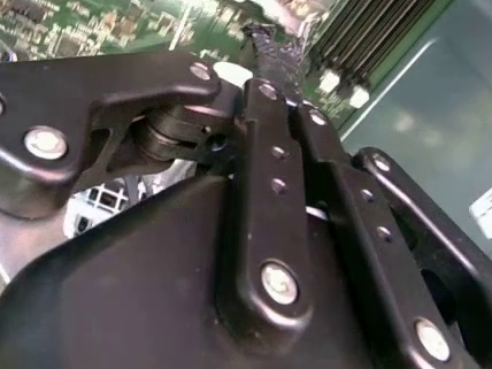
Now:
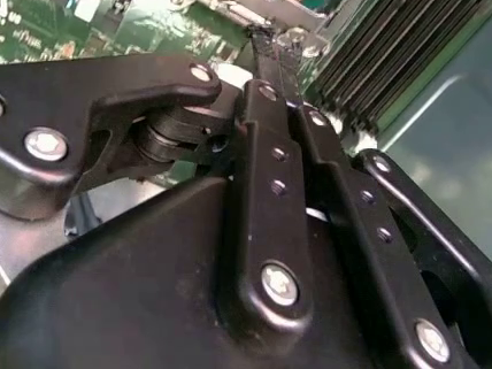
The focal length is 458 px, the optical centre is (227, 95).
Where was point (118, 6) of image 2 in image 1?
out of view
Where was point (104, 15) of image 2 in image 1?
out of view
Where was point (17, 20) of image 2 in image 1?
out of view
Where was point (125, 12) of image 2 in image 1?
out of view
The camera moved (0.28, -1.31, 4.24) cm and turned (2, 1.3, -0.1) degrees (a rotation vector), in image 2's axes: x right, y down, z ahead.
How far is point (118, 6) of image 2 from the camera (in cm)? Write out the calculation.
Same point in image 1: out of view, so can't triangulate
Depth: about 18.0 cm
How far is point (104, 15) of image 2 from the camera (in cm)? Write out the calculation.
Same point in image 1: out of view, so can't triangulate
Depth: about 17.7 cm
